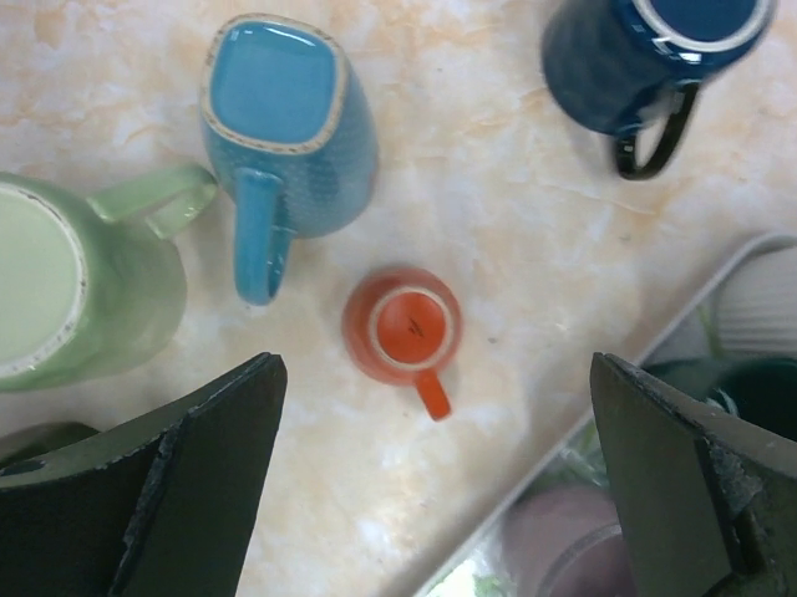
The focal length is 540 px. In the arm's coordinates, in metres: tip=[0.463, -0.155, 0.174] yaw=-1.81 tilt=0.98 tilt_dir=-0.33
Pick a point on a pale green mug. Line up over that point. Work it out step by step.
Pale green mug: pixel (44, 274)
Where the gripper would land: (406, 362)
Error right in the image ≈ -0.135 m
Error up in the image ≈ 0.032 m
Image right, in the arm's axes = (cos(yaw), sin(yaw)) = (cos(-1.81), sin(-1.81)) = (-0.237, -0.972)
Image up, in the arm's axes = (-sin(yaw), cos(yaw)) = (0.972, -0.237)
Move = error right × image right + error up × image up = -0.135 × (-0.237, -0.972) + 0.032 × (0.972, -0.237) = (0.063, 0.124) m
New position = tip + move = (0.463, -0.155) + (0.063, 0.124) = (0.526, -0.031) m
Distance to move = √(0.063² + 0.124²) = 0.139 m
Already lined up (within 0.02 m)? 0.139 ≥ 0.02, so no
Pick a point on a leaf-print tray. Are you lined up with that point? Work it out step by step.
Leaf-print tray: pixel (572, 463)
Where the gripper would land: (406, 362)
Error right in the image ≈ 0.098 m
Error up in the image ≈ -0.057 m
Image right, in the arm's axes = (cos(yaw), sin(yaw)) = (cos(-1.81), sin(-1.81)) = (-0.237, -0.972)
Image up, in the arm's axes = (-sin(yaw), cos(yaw)) = (0.972, -0.237)
Move = error right × image right + error up × image up = 0.098 × (-0.237, -0.972) + (-0.057) × (0.972, -0.237) = (-0.079, -0.082) m
New position = tip + move = (0.463, -0.155) + (-0.079, -0.082) = (0.384, -0.237) m
Distance to move = √((-0.079)² + (-0.082)²) = 0.114 m
Lined up (within 0.02 m)? 0.114 ≥ 0.02, so no
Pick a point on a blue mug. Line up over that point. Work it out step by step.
Blue mug: pixel (285, 117)
Where the gripper would land: (406, 362)
Error right in the image ≈ -0.049 m
Error up in the image ≈ 0.088 m
Image right, in the arm's axes = (cos(yaw), sin(yaw)) = (cos(-1.81), sin(-1.81)) = (-0.237, -0.972)
Image up, in the arm's axes = (-sin(yaw), cos(yaw)) = (0.972, -0.237)
Move = error right × image right + error up × image up = -0.049 × (-0.237, -0.972) + 0.088 × (0.972, -0.237) = (0.097, 0.027) m
New position = tip + move = (0.463, -0.155) + (0.097, 0.027) = (0.560, -0.128) m
Distance to move = √(0.097² + 0.027²) = 0.101 m
Already lined up (within 0.02 m)? 0.101 ≥ 0.02, so no
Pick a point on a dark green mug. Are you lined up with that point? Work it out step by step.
Dark green mug: pixel (773, 391)
Where the gripper would land: (406, 362)
Error right in the image ≈ 0.173 m
Error up in the image ≈ -0.013 m
Image right, in the arm's axes = (cos(yaw), sin(yaw)) = (cos(-1.81), sin(-1.81)) = (-0.237, -0.972)
Image up, in the arm's axes = (-sin(yaw), cos(yaw)) = (0.972, -0.237)
Move = error right × image right + error up × image up = 0.173 × (-0.237, -0.972) + (-0.013) × (0.972, -0.237) = (-0.054, -0.165) m
New position = tip + move = (0.463, -0.155) + (-0.054, -0.165) = (0.409, -0.320) m
Distance to move = √((-0.054)² + (-0.165)²) = 0.174 m
Lined up (within 0.02 m)? 0.174 ≥ 0.02, so no
